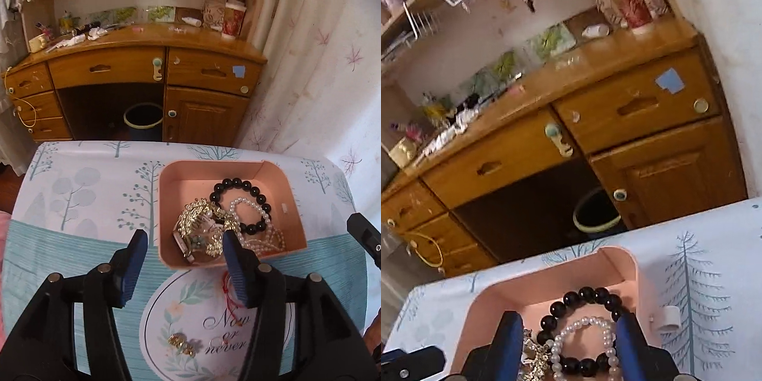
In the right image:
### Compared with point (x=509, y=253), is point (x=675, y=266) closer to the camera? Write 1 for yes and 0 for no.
1

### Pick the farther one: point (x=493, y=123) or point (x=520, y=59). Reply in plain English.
Given point (x=493, y=123) and point (x=520, y=59), the farther one from the lens is point (x=520, y=59).

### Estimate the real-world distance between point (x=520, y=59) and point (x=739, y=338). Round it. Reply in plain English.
The estimated distance from point (x=739, y=338) to point (x=520, y=59) is 56 in.

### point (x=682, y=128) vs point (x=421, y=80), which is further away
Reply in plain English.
In this photo, of point (x=682, y=128) and point (x=421, y=80), the more distant one is point (x=421, y=80).

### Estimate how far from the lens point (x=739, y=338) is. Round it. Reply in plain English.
Point (x=739, y=338) sits 8 in from the camera.

